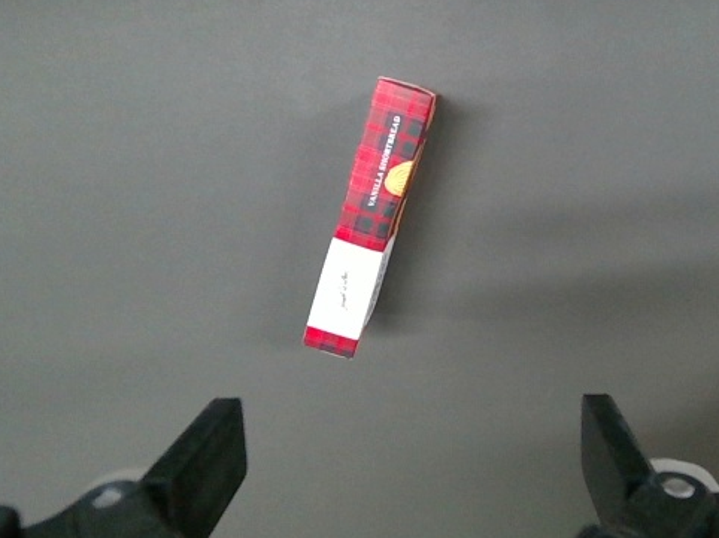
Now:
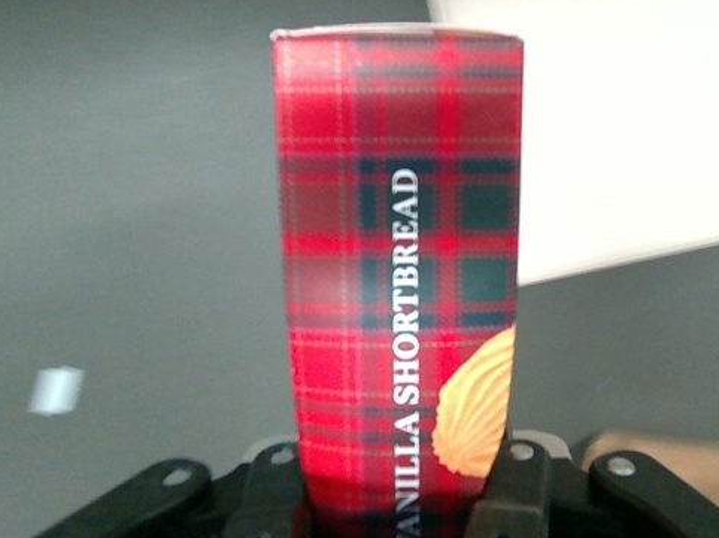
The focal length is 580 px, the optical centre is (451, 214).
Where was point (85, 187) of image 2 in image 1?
[434, 31]
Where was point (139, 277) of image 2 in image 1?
[468, 118]
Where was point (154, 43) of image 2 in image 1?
out of view
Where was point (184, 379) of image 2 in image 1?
[494, 215]
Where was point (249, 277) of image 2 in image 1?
[564, 125]
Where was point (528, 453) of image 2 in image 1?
on the gripper
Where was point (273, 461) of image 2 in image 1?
on the gripper
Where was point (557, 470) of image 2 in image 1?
on the gripper
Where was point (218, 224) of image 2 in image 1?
[543, 72]
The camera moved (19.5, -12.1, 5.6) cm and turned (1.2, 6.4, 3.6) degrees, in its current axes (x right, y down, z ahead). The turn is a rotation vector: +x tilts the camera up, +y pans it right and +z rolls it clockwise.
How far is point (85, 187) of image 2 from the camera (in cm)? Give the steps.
Same point in image 1: (434, 31)
Lens distortion: small
Without the rotation = (434, 31) rotated by (-1.2, -6.4, -3.6) degrees = (358, 46)
Parallax in x = 358 - 85 = 273 px
Pixels from centre = 358 - 451 = -93 px
Depth = (focal length * move right - pixels from centre * move ahead) / parallax = (580 * 19.5 - (-93) * 5.6) / 273 = (11310 - (-520.8)) / 273 = 11830.8 / 273 = 43.3 cm
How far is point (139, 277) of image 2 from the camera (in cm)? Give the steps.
Same point in image 1: (468, 118)
Lens distortion: small
Without the rotation = (468, 118) rotated by (-1.2, -6.4, -3.6) degrees = (397, 131)
Parallax in x = 397 - 139 = 258 px
Pixels from centre = 397 - 451 = -54 px
Depth = (focal length * move right - pixels from centre * move ahead) / parallax = (580 * 19.5 - (-54) * 5.6) / 258 = (11310 - (-302.4)) / 258 = 11612.4 / 258 = 45.0 cm
